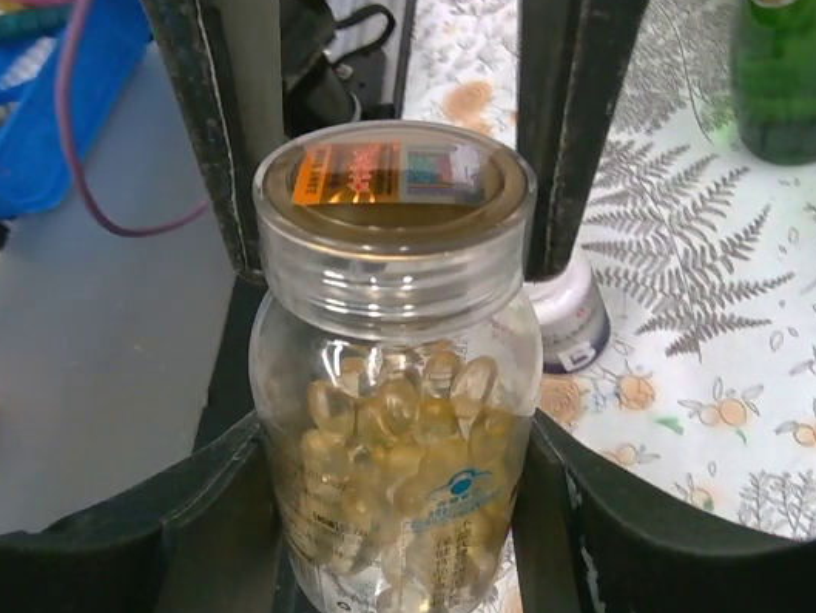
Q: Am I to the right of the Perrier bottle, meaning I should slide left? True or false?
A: False.
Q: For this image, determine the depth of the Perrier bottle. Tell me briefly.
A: The depth is 25.5 centimeters.
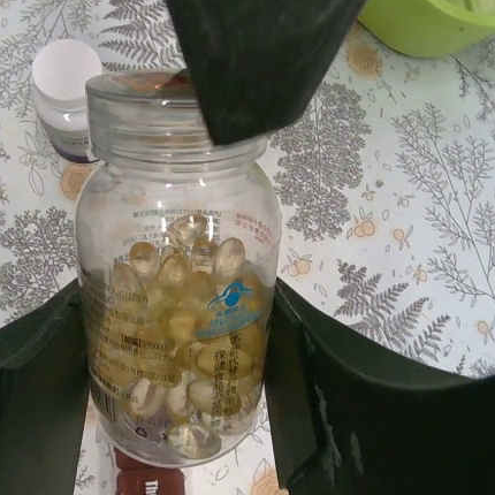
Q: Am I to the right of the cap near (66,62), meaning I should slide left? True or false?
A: True.
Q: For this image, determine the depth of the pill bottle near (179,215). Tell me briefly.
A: The depth is 9.0 centimeters.
